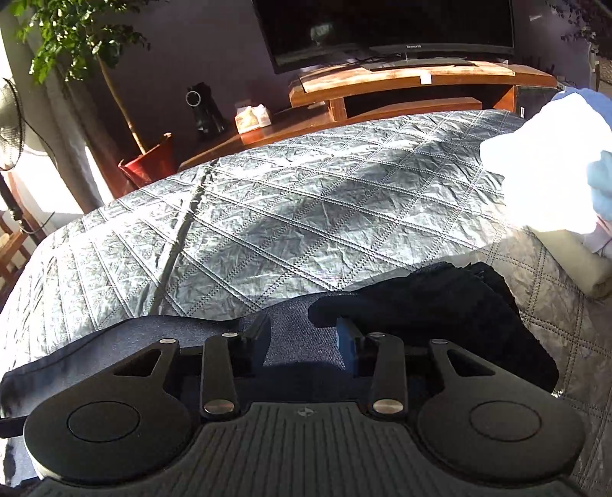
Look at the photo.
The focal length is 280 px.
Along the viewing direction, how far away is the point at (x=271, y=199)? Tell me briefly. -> Somewhere near 35.4 cm.
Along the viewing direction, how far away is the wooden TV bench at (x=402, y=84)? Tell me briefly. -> Somewhere near 80.0 cm.
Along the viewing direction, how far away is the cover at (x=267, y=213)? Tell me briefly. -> Somewhere near 33.5 cm.
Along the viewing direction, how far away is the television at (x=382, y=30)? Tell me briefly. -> Somewhere near 78.6 cm.
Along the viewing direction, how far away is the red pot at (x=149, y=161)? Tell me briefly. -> Somewhere near 93.0 cm.
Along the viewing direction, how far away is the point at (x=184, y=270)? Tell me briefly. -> Somewhere near 29.7 cm.
